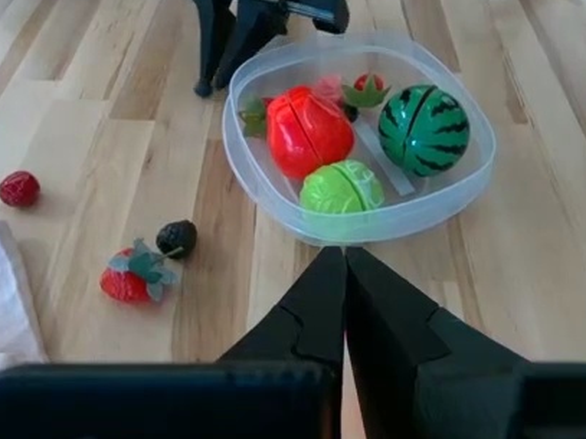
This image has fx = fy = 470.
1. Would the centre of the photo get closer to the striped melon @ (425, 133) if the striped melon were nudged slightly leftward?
Yes
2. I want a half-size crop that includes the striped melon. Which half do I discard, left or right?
Left
